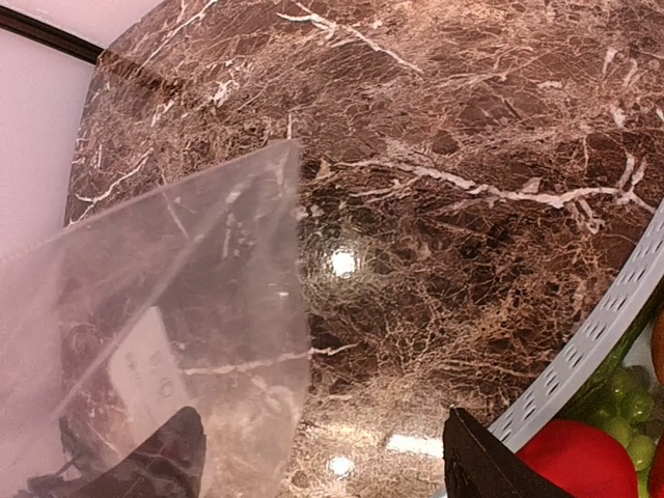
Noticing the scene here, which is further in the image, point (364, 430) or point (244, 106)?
point (244, 106)

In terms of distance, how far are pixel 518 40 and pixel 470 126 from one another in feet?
0.241

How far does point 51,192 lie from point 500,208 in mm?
660

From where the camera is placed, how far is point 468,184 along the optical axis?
19.5cm

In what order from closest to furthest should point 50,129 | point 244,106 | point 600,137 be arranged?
point 600,137, point 244,106, point 50,129

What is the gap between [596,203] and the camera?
0.156 m

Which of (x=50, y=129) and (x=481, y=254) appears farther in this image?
(x=50, y=129)

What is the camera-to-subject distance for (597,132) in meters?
0.156

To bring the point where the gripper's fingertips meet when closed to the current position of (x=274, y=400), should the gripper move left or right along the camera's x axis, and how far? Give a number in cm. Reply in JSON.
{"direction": "left", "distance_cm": 3.6}

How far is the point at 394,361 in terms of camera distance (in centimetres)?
20.7

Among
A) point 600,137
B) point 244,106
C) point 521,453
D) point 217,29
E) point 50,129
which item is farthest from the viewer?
point 50,129

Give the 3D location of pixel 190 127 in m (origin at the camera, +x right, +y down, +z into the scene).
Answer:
(-0.134, -0.124, 0.329)

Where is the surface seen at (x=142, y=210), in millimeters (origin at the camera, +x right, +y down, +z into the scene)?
(-195, -43, 351)

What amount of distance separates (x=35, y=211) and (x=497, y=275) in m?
0.664

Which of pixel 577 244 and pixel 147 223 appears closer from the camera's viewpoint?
pixel 577 244

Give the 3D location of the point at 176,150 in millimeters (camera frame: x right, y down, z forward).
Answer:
(-149, -101, 335)

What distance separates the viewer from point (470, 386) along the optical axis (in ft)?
0.600

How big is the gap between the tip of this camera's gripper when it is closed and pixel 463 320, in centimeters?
12.6

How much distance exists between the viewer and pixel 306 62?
263mm

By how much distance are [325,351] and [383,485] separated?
0.103m

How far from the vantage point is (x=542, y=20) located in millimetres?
172

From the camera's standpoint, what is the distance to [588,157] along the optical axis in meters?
0.159

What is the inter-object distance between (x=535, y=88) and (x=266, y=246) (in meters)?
0.216

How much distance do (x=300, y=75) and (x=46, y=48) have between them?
61.3 cm

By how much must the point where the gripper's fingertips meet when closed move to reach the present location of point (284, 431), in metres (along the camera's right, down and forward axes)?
(-0.028, 0.083, 0.147)

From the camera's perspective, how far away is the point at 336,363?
227 mm

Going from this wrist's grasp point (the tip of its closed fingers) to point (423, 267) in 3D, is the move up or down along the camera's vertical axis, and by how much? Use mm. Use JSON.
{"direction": "up", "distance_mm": 42}
